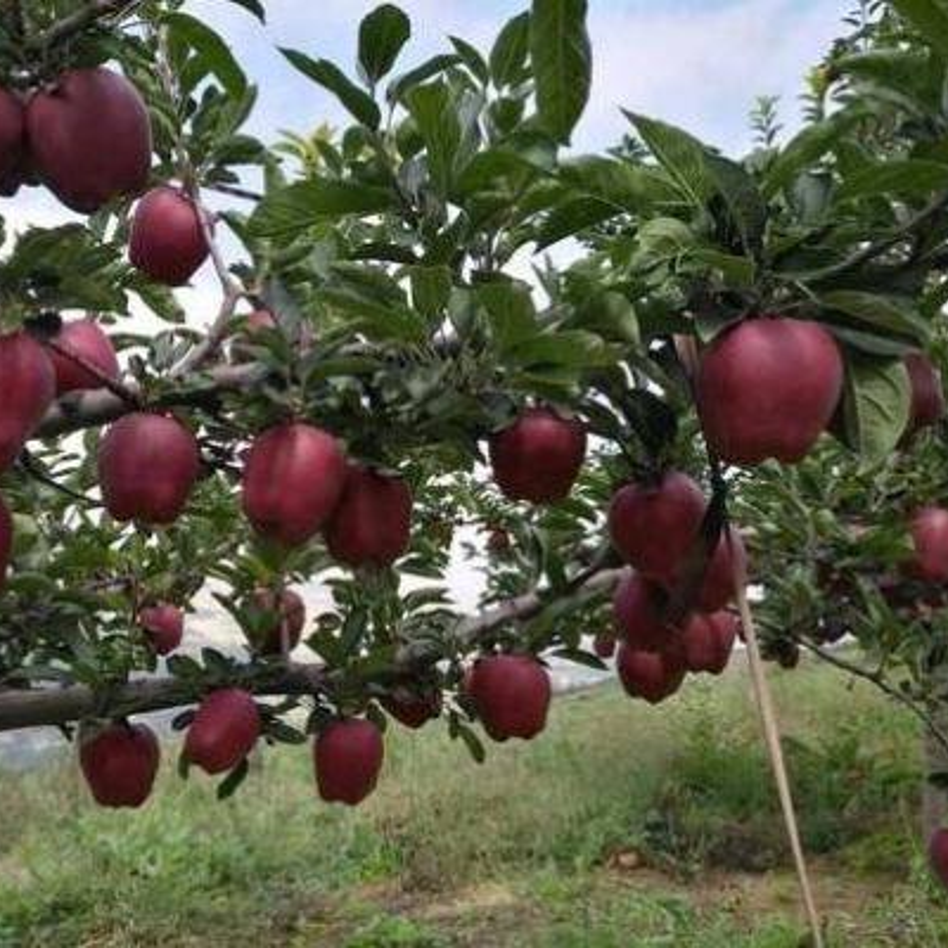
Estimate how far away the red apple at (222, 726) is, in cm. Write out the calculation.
Edge pixels: (223, 688), (222, 773)
Physical span: about 10.8 cm
Span in pixels = sqrt((223 - 222)^2 + (773 - 688)^2) = 85 px
Focal length: about 1330 px
Depth = focal length * physical span / span in pixels = 1330 * 10.8 / 85 = 169.0 cm
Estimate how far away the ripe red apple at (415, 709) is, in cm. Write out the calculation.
Edge pixels: (382, 702), (441, 702)
Physical span: about 8.0 cm
Span in pixels = 441 - 382 = 59 px
Depth = focal length * physical span / span in pixels = 1330 * 8.0 / 59 = 180.3 cm
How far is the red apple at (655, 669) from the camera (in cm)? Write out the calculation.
Edge pixels: (615, 663), (684, 678)
Physical span: about 9.0 cm
Span in pixels = sqrt((684 - 615)^2 + (678 - 663)^2) = 71 px
Depth = focal length * physical span / span in pixels = 1330 * 9.0 / 71 = 168.6 cm
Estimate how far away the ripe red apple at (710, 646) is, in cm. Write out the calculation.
Edge pixels: (711, 612), (711, 674)
Physical span: about 7.6 cm
Span in pixels = 674 - 612 = 62 px
Depth = focal length * physical span / span in pixels = 1330 * 7.6 / 62 = 163.0 cm
